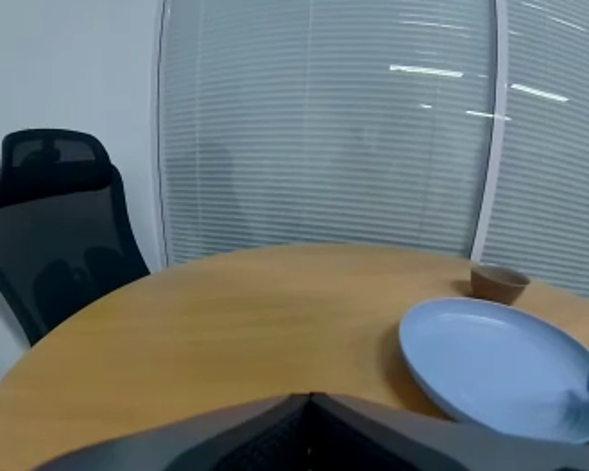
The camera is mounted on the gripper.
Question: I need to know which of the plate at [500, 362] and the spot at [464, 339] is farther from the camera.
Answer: spot at [464, 339]

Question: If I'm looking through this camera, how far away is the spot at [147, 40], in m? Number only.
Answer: 0.795

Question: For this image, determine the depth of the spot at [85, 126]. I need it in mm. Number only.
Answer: 786

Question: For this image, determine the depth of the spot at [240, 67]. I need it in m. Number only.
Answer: 0.776

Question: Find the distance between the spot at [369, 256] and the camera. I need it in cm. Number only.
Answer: 62.7

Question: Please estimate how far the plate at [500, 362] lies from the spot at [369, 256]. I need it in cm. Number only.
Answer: 40.1

